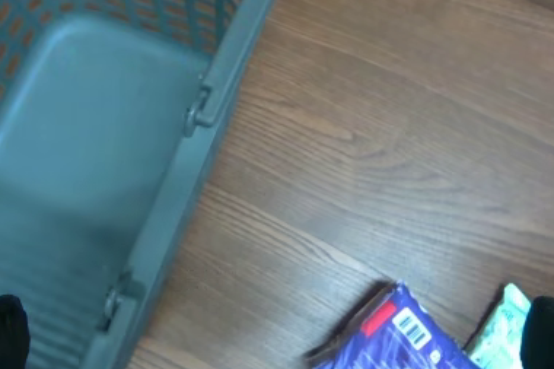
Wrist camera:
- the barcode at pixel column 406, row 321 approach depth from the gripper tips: 0.246 meters
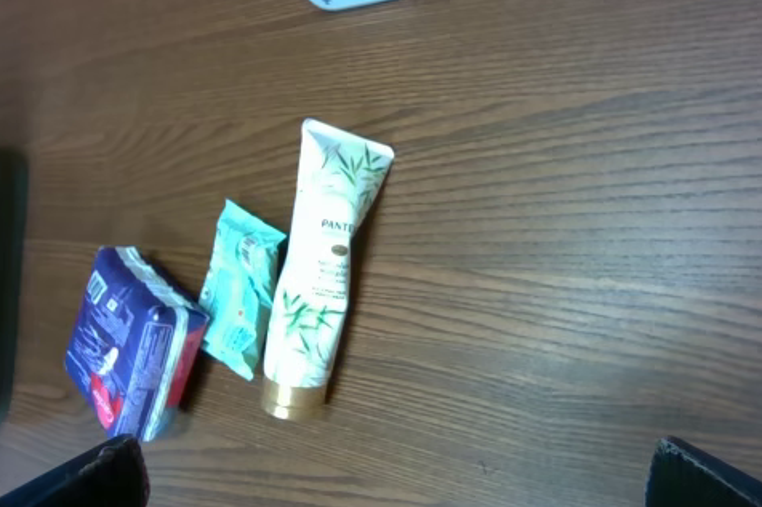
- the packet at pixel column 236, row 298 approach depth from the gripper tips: 0.306 meters
